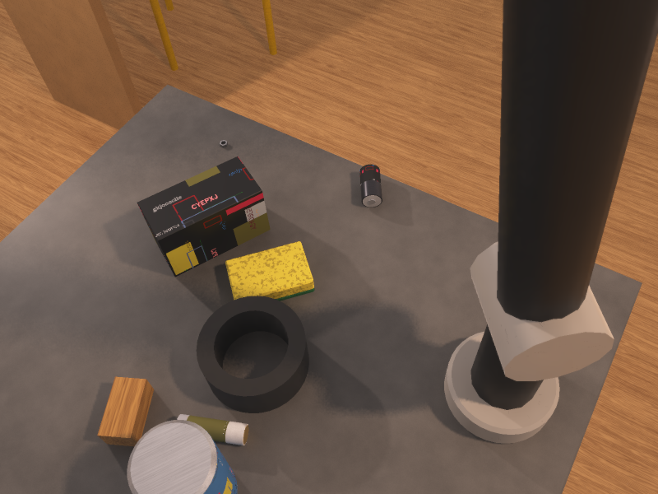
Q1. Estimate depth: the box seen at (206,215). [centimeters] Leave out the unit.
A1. 69.5

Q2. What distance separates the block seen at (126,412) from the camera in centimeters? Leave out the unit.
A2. 62.2

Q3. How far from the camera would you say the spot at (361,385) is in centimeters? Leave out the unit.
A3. 65.6

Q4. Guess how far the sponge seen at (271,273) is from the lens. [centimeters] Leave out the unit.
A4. 71.1

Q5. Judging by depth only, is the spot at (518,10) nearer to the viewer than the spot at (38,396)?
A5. yes

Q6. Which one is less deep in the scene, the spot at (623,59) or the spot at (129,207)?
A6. spot at (623,59)

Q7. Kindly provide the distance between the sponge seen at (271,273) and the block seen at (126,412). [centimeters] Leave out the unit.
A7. 21.1

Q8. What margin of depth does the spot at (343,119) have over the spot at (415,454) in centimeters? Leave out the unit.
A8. 157.0

